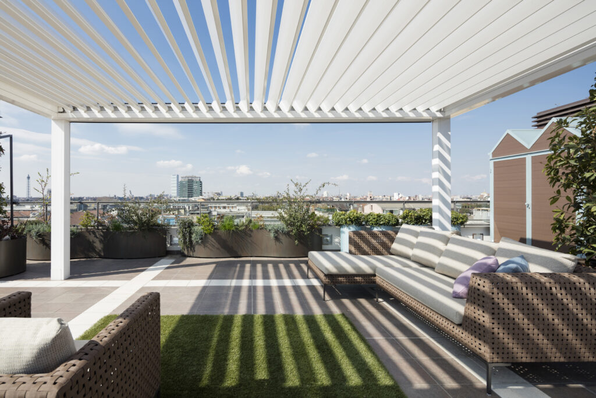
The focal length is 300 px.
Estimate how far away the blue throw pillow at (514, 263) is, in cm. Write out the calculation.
Edge pixels: (495, 271), (530, 270)
True size ≈ 25.8 cm
Apparent size = √((530 − 495)² + (271 − 270)²) = 35 px
Depth = focal length × true size / apparent size = 300 × 25.8 / 35 = 221.1 cm
